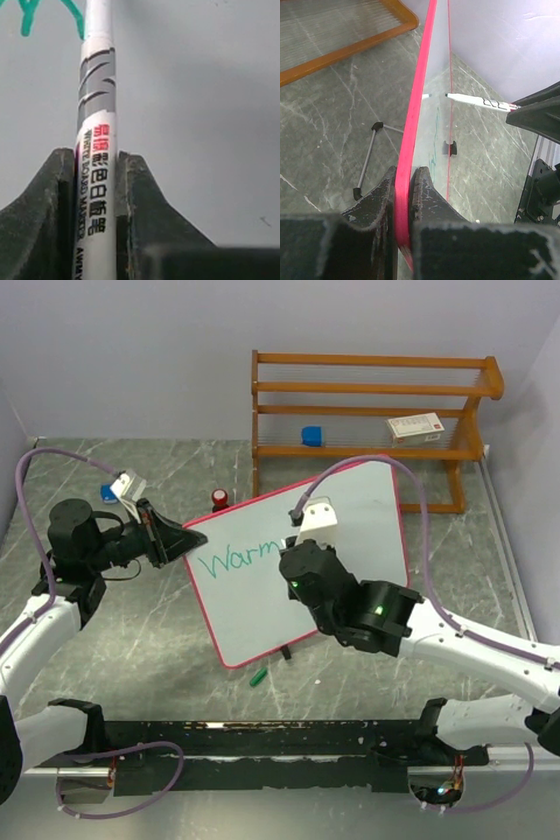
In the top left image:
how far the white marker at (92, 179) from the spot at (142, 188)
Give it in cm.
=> Looks like 1.6 cm.
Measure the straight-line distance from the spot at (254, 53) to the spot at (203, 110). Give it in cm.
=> I'd say 3.2 cm.
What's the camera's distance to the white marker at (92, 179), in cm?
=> 13.1 cm.
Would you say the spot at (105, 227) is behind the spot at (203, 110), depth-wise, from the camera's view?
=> Nope
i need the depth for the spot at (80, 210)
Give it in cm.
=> The spot at (80, 210) sits about 12.4 cm away.
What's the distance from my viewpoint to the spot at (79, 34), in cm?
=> Its depth is about 21.0 cm.
